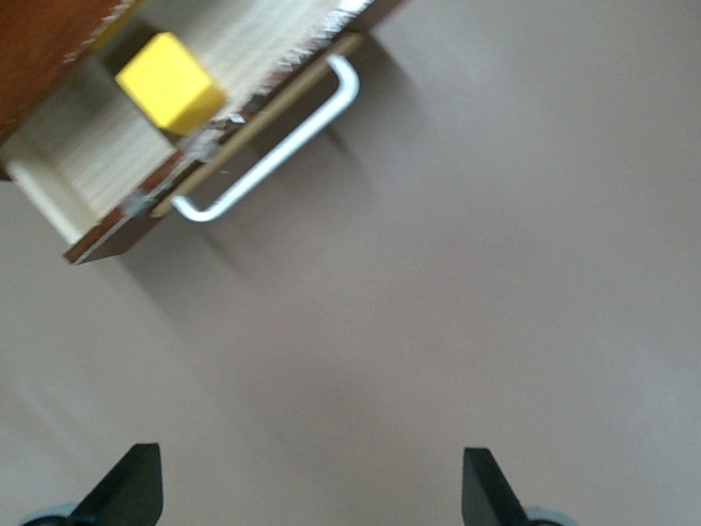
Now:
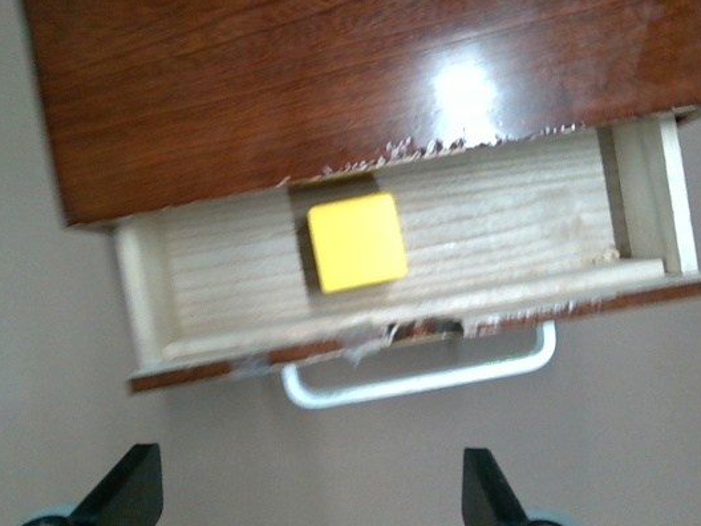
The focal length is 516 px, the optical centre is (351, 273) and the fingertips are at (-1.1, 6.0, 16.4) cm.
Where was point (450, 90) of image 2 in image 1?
out of view
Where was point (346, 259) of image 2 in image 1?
[162, 95]
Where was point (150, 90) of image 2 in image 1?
out of view
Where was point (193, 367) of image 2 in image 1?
[99, 222]
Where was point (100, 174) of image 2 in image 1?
out of view
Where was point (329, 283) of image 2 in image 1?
[162, 119]
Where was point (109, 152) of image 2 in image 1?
out of view
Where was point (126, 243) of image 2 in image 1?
[16, 172]
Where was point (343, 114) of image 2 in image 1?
out of view
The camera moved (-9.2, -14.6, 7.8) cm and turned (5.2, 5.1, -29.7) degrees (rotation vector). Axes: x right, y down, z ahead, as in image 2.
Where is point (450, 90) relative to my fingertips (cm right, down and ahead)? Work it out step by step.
In image 1: out of view, so can't triangulate
Estimated depth ~ 25.2 cm
Right of the camera = (x - centre x) * depth / focal length = (450 - 351) * 25.2 / 516 = 4.8 cm
Down from the camera = (y - centre y) * depth / focal length = (90 - 273) * 25.2 / 516 = -8.9 cm
Offset = (right, down, depth) - fingertips = (4.8, -8.9, 25.2) - (-1.1, 6.0, 16.4) = (5.9, -14.9, 8.8) cm
Between the fingers? no
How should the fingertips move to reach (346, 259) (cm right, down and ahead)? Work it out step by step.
In image 1: (162, 95)
Lens distortion: small
With the camera's turn undone = (162, 95) rotated by (-5.2, -5.1, 29.7) degrees = (220, 59)
Shift in y = 59 - 259 = -200 px
Pixels from centre = 59 - 273 = -214 px
Depth = (focal length * move down - pixels from centre * move ahead) / shift = (516 * (-14.6) - (-214) * 7.8) / (-200) = (-7533.6 - (-1669.2)) / (-200) = -5864.4 / (-200) = 29.3 cm
Right of the camera = (x - centre x) * depth / focal length = (346 - 351) * 29.3 / 516 = -0.3 cm
Down from the camera = (y - centre y) * depth / focal length = (259 - 273) * 29.3 / 516 = -0.8 cm
Offset = (right, down, depth) - fingertips = (-0.3, -0.8, 29.3) - (-1.1, 6.0, 16.4) = (0.8, -6.8, 12.9) cm
Between the fingers? no
